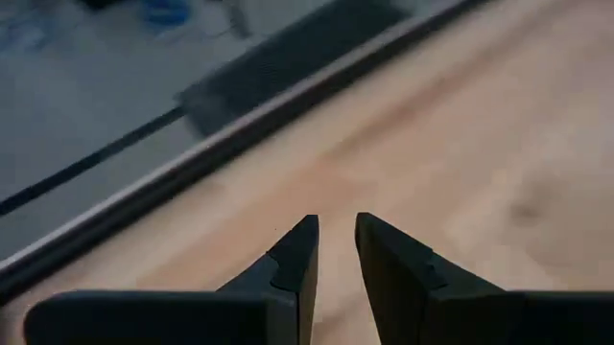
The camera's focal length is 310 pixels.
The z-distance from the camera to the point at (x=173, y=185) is 12.1 in.
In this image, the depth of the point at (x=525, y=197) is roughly 11.5 in.
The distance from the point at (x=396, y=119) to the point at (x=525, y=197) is 5.8 in.
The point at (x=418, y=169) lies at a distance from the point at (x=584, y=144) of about 7.0 in.
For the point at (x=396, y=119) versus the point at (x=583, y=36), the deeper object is the point at (x=583, y=36).
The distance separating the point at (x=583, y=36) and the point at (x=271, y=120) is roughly 16.5 in.
